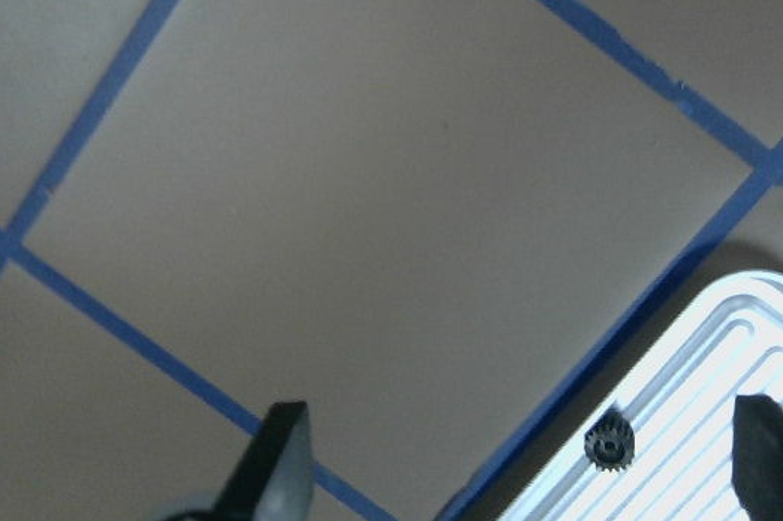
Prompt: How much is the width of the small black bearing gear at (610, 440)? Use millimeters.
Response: 21 mm

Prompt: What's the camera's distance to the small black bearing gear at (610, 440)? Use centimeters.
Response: 29.5 cm

